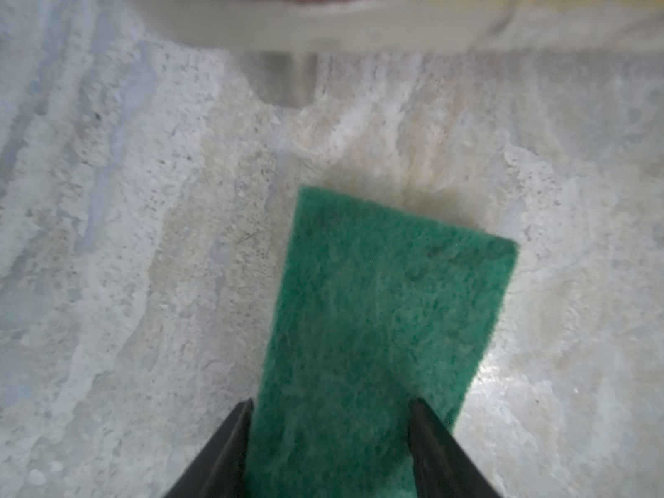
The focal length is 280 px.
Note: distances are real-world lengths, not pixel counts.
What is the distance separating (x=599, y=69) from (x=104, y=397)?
0.21 m

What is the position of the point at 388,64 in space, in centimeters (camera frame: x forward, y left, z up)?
(9.6, -1.9, 5.8)

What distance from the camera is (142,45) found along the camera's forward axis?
0.09 metres

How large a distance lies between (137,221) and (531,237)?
0.14 metres

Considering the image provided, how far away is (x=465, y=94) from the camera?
9.9 centimetres

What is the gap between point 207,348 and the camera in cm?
9.9

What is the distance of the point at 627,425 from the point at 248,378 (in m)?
0.16

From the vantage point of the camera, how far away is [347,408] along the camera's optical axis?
0.08 metres

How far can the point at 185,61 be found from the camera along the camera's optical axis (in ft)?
0.30

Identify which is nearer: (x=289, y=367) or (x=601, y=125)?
(x=289, y=367)

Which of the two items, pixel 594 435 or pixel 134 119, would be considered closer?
pixel 134 119

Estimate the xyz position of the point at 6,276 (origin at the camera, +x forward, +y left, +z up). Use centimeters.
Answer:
(9.2, 10.9, -0.9)

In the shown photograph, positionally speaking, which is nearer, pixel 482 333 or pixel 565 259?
pixel 482 333

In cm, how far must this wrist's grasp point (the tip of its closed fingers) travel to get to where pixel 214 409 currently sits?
4.3

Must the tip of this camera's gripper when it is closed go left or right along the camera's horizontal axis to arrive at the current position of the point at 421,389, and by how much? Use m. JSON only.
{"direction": "right", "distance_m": 0.029}

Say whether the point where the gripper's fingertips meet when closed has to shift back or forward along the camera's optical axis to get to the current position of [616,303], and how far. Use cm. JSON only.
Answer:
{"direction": "forward", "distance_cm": 1.8}

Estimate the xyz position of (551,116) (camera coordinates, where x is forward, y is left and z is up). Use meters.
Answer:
(0.102, -0.079, 0.044)

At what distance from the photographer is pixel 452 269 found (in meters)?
0.08

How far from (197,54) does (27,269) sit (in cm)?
8.8

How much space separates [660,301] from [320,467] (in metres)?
0.14

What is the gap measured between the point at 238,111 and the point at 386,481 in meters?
0.12

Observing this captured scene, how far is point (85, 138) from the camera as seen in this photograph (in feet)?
0.30

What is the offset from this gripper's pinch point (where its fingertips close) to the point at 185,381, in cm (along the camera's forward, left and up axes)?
(0.7, 5.2, 0.8)

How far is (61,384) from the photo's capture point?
0.317ft

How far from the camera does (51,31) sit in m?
0.09
